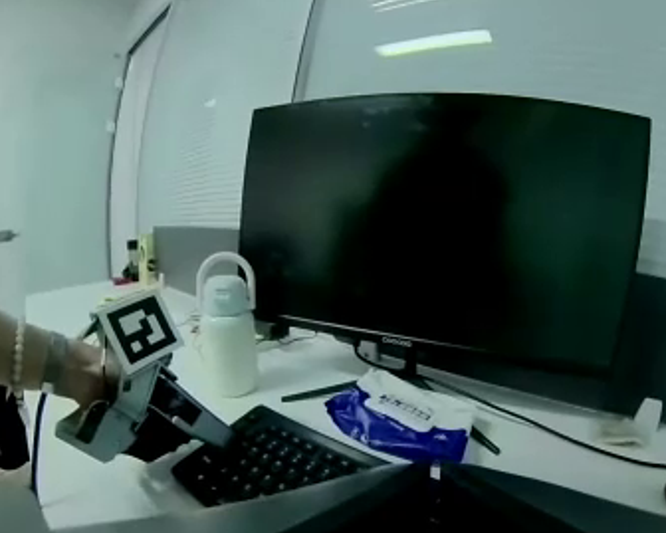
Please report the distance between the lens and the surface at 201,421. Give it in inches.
That's 11.6 in.
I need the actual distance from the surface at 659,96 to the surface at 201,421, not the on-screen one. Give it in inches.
My estimate is 31.2 in.
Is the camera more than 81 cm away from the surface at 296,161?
no
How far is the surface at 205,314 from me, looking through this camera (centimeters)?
The surface at 205,314 sits about 46.7 cm away.
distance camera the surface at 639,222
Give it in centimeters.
Approximately 24.2 cm.
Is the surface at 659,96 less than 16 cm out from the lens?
no
